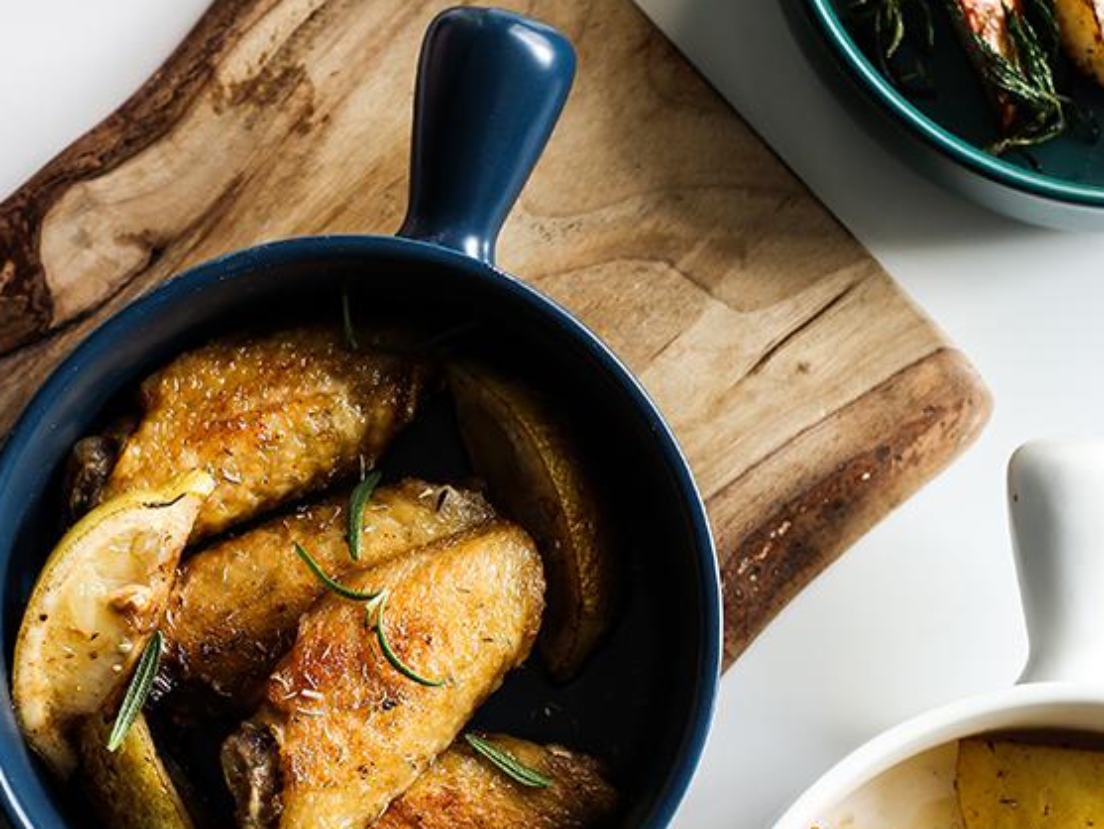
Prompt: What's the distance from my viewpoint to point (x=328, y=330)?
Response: around 441 mm

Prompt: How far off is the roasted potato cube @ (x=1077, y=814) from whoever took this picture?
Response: around 451 mm

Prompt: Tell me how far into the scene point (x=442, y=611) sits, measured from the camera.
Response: around 417 mm

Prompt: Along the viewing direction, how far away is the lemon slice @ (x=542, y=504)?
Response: around 438 mm

